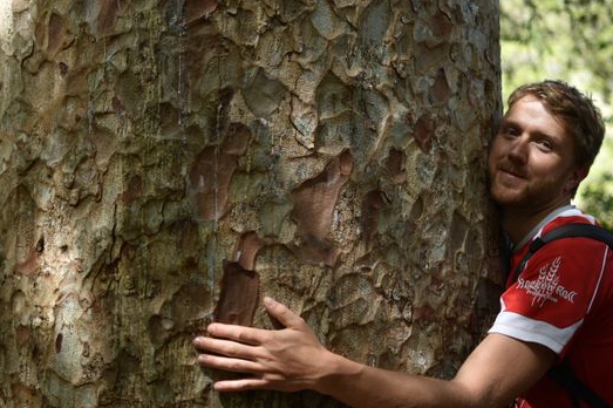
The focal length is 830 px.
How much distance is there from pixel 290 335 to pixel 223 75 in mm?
711

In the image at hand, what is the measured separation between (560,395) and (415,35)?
1256 millimetres

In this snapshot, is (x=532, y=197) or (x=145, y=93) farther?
(x=532, y=197)

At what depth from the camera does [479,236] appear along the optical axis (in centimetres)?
269

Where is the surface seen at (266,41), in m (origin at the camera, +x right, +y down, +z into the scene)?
(-0.11, -0.44, 2.25)

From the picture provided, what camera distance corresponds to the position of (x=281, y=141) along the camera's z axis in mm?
2259

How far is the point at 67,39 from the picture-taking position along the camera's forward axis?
7.56ft

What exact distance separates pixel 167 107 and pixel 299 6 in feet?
1.51

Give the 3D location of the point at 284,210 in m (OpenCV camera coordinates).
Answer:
(-0.06, 0.02, 2.25)

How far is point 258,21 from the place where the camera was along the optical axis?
7.38 ft

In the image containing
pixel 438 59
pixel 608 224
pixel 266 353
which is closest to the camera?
pixel 266 353

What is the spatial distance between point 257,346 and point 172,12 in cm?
91

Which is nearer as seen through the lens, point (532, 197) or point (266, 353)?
point (266, 353)

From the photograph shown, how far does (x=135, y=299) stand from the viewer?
2.21 m

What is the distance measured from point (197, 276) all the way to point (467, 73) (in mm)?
1117

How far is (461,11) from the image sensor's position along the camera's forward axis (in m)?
2.67

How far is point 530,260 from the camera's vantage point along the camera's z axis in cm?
262

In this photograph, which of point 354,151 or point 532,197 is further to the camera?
point 532,197

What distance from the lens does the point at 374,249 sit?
2.35 meters

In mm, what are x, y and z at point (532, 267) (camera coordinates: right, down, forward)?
(700, 198, 2580)

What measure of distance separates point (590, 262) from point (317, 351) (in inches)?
37.7

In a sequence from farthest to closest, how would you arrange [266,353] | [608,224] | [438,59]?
1. [608,224]
2. [438,59]
3. [266,353]

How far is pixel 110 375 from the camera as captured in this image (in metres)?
2.22
